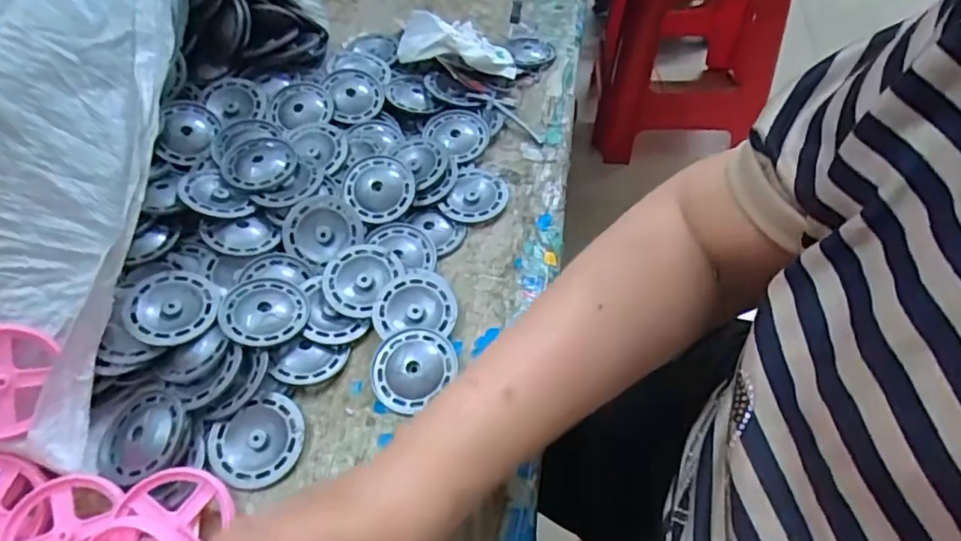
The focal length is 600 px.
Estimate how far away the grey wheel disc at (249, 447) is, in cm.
37.0
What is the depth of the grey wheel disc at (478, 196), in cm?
48.3
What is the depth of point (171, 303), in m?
0.395
